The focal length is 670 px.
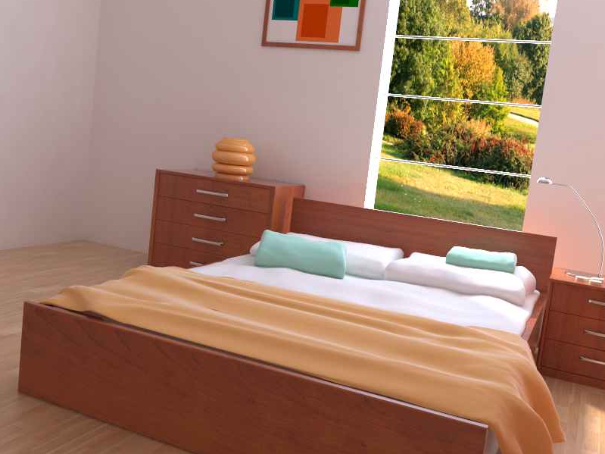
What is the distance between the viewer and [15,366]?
234cm

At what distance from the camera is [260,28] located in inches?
163

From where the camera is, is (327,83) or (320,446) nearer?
(320,446)

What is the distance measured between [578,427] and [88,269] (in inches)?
108

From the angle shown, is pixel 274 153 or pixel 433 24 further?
pixel 433 24

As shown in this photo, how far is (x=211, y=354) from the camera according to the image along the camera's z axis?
183cm

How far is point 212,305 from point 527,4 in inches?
173

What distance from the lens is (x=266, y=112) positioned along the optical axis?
4.17 m

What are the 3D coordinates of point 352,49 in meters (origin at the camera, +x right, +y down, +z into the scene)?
(0.29, -1.03, 3.90)

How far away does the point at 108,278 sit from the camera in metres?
3.77

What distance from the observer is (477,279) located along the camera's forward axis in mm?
2948

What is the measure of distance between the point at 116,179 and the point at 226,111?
100cm

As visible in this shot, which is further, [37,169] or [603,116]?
[37,169]

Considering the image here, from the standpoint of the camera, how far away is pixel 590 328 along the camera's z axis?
286 centimetres

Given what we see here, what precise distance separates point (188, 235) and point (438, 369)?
7.93 feet

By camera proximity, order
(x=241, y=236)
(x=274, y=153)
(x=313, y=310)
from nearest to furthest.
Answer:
(x=313, y=310), (x=241, y=236), (x=274, y=153)

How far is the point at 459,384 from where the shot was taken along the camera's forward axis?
1.71 m

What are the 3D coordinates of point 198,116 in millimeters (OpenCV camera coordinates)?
(-679, -724, 4369)

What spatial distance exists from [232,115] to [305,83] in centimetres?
53

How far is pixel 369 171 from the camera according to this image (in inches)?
155

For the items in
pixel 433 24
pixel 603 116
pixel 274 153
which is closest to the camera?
pixel 603 116

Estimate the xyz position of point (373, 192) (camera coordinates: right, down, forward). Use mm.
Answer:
(431, -212, 4081)

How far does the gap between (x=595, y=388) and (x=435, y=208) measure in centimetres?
311
